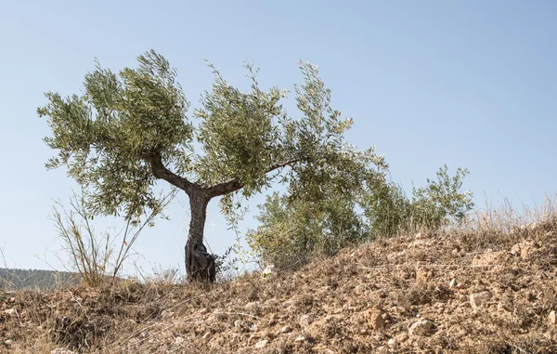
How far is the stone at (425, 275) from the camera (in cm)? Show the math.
Edge pixels: (415, 274), (434, 274)
Actual size ≈ 30.4 cm
Size in pixels = 434 − 415 = 19 px
Focal length ≈ 540 px
Distance from the camera = focal length × actual size ÷ size in pixels = 540 × 30.4 ÷ 19 = 864.0 cm
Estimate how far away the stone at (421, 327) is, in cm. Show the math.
Edge pixels: (408, 329), (434, 326)
Actual size ≈ 34.6 cm
Size in pixels = √((434 − 408)² + (329 − 326)²) = 26 px
Distance from the camera = focal length × actual size ÷ size in pixels = 540 × 34.6 ÷ 26 = 718.6 cm
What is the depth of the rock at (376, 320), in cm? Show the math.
Edge pixels: (364, 315), (386, 315)
Actual size ≈ 30.1 cm
Size in pixels = 386 − 364 = 22 px
Distance from the camera = focal length × actual size ÷ size in pixels = 540 × 30.1 ÷ 22 = 738.8 cm
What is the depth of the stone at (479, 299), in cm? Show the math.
Edge pixels: (469, 301), (492, 295)
Actual size ≈ 32.7 cm
Size in pixels = √((492 − 469)² + (301 − 295)²) = 24 px
Distance from the camera = focal length × actual size ÷ size in pixels = 540 × 32.7 ÷ 24 = 735.8 cm
